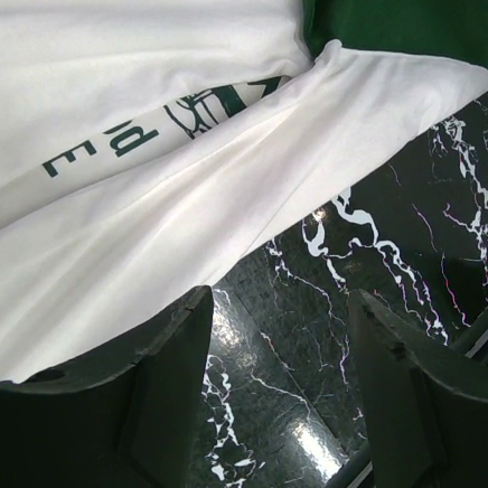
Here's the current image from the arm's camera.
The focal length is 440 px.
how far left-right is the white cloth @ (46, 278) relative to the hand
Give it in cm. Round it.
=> 14 centimeters left.
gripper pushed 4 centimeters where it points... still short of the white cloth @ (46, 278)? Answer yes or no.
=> Yes.
